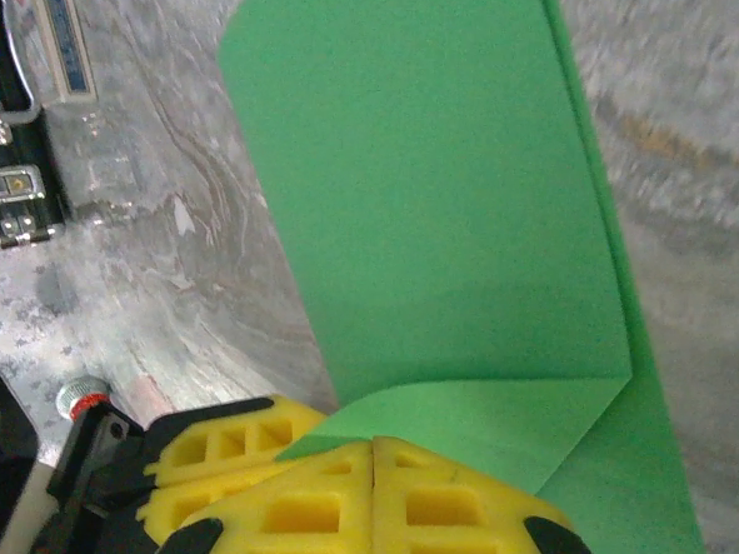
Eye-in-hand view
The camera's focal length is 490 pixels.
Quick check: how far is the worktop located at x=704, y=229 from pixel x=51, y=530?
[a] 327 millimeters
[b] 166 millimeters
[b]
Can you see whether pixel x=51, y=530 or pixel x=703, y=469 is farther from the camera?
[a] pixel x=51, y=530
[b] pixel x=703, y=469
[a]
What's the distance to the worktop located at x=704, y=229 from the camera position?
[a] 130 millimeters
[b] 67 millimeters
[b]
From this vantage point, how far off is pixel x=195, y=264?
[a] 139 millimeters
[b] 87 millimeters
[c] 224 millimeters
[c]
